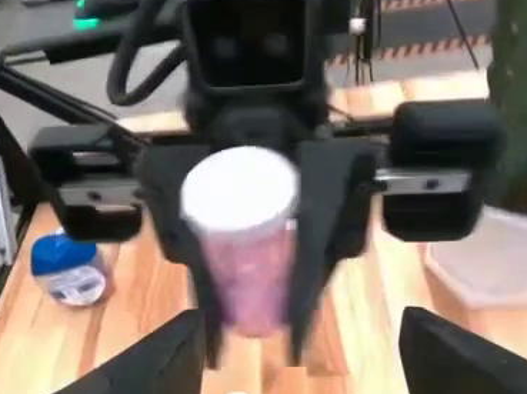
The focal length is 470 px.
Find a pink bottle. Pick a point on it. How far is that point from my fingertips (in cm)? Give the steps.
Where the fingertips would meet: pixel (306, 330), depth ≈ 10.9 cm
Pink bottle: pixel (242, 184), depth ≈ 11.6 cm
Ahead = object depth - fingertip depth = 11.6 - 10.9 = 0.7 cm
Right of the fingertips ≈ -1.5 cm
Down from the fingertips ≈ -3.5 cm
Straight-line distance = √(ahead² + right² + down²) = √(0.7² + (-1.5)² + (-3.5)²) = 3.9 cm
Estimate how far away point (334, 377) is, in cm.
43.5
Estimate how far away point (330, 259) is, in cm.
15.6
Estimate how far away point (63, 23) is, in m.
0.901
